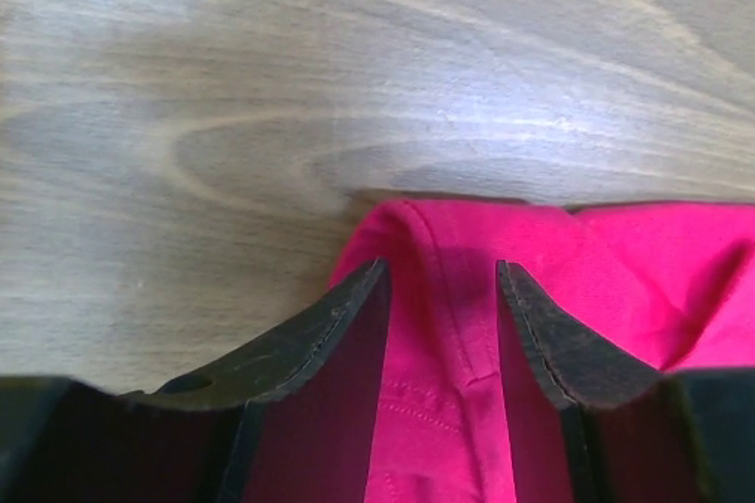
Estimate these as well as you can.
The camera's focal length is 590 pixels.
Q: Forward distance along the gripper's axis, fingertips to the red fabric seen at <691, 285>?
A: 1.0 inches
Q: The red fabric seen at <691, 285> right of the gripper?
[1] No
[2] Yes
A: [2] Yes
